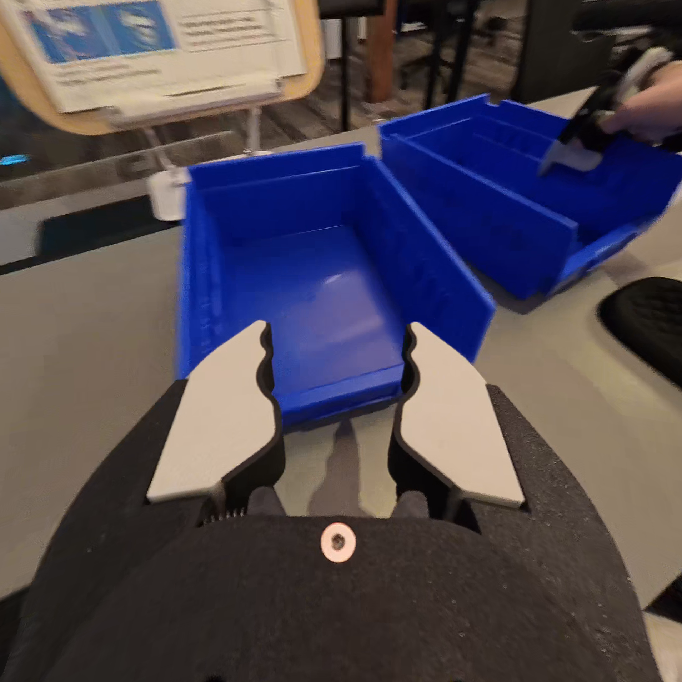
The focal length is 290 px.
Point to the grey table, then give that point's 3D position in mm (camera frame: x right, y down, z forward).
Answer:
[73,332], at (-298, -9, 321)

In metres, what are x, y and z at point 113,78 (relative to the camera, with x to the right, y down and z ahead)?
(-0.243, -0.280, 0.308)

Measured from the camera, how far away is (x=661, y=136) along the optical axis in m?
0.314

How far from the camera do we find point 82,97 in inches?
11.97

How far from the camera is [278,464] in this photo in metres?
0.074

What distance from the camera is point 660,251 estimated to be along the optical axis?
0.384m

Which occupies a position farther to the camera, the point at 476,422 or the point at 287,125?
the point at 287,125

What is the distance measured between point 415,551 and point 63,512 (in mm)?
301

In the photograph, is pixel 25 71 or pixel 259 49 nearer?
pixel 25 71

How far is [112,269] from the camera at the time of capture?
378mm

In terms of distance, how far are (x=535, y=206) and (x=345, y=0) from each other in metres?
1.005

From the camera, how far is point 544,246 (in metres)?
0.274

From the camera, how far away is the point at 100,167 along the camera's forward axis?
2093mm

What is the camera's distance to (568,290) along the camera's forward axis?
13.60 inches

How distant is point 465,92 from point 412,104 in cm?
64.9

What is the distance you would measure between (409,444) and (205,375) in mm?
65

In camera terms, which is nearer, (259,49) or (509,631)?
(509,631)

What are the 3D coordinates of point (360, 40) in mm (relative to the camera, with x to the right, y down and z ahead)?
(239, -3668, 3521)
